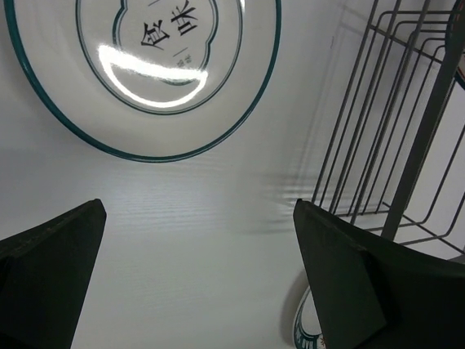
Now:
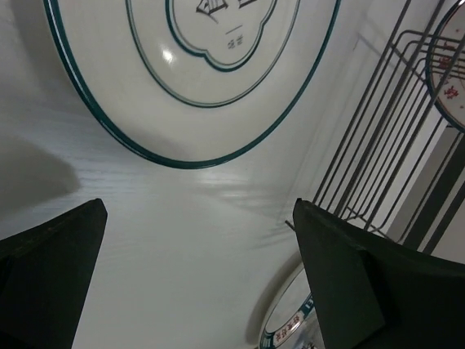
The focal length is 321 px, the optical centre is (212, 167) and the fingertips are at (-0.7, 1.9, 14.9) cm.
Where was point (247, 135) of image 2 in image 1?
[216, 131]
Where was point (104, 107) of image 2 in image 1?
[75, 121]
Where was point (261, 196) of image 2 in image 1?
[256, 183]
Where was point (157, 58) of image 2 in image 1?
[116, 83]
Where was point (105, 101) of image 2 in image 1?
[77, 117]
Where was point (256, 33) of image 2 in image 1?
[204, 51]
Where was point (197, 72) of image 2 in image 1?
[154, 89]
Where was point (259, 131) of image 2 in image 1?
[225, 128]
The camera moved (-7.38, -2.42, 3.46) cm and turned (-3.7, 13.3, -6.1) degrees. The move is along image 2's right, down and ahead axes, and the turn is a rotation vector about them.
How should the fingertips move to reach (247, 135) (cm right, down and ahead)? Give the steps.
Match in image 1: (216, 131)
Lens distortion: small
Corrected for the turn = (216, 131) rotated by (3.7, -13.3, 6.1) degrees = (145, 105)
Parallax in x = 145 - 247 = -102 px
Pixels from centre = 145 - 212 = -67 px
Depth = (focal length * move right - pixels from centre * move ahead) / parallax = (321 * (-7.38) - (-67) * 3.46) / (-102) = (-2368.98 - (-231.82)) / (-102) = -2137.16 / (-102) = 21.0 cm
Right of the camera = (x - centre x) * depth / focal length = (247 - 212) * 21.0 / 321 = 2.3 cm
Down from the camera = (y - centre y) * depth / focal length = (135 - 167) * 21.0 / 321 = -2.1 cm
Offset = (right, down, depth) - fingertips = (2.3, -2.1, 21.0) - (-0.7, 1.9, 14.9) = (3.0, -4.0, 6.1) cm
Is that point where the fingertips would close? no
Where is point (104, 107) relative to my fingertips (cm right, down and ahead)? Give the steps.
Match in image 1: (75, 121)
Lens distortion: small
Corrected for the turn = (75, 121) rotated by (3.7, -13.3, 6.1) degrees = (-19, 70)
Parallax in x = -19 - 104 = -123 px
Pixels from centre = -19 - 212 = -231 px
Depth = (focal length * move right - pixels from centre * move ahead) / parallax = (321 * (-7.38) - (-231) * 3.46) / (-123) = (-2368.98 - (-799.26)) / (-123) = -1569.72 / (-123) = 12.8 cm
Right of the camera = (x - centre x) * depth / focal length = (104 - 212) * 12.8 / 321 = -4.3 cm
Down from the camera = (y - centre y) * depth / focal length = (107 - 167) * 12.8 / 321 = -2.4 cm
Offset = (right, down, depth) - fingertips = (-4.3, -2.4, 12.8) - (-0.7, 1.9, 14.9) = (-3.6, -4.3, -2.1) cm
Is that point where the fingertips would close? no
